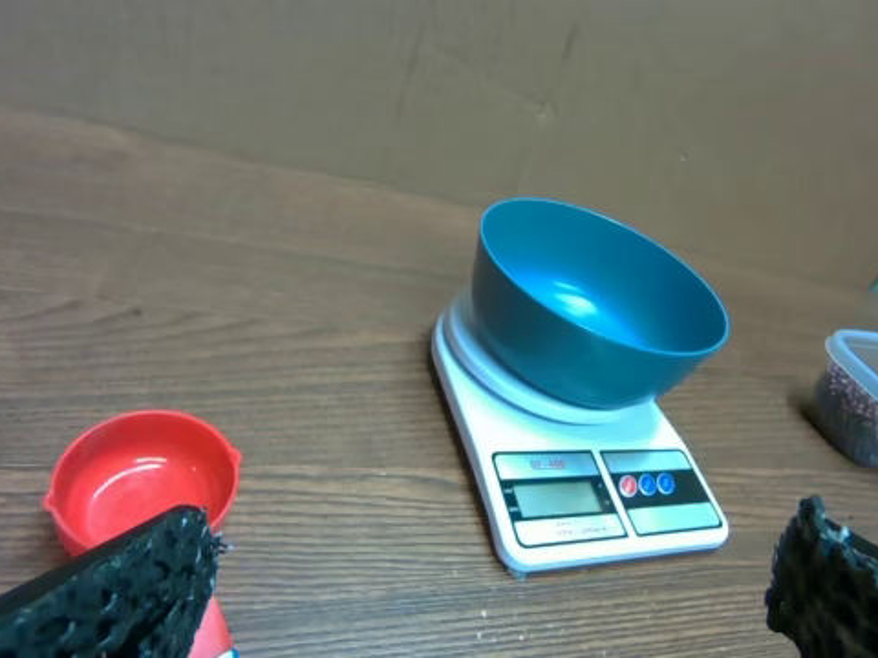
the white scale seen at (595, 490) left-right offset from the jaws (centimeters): right: 5
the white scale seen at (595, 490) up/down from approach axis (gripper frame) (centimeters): down: 16
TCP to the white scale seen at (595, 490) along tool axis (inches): 7
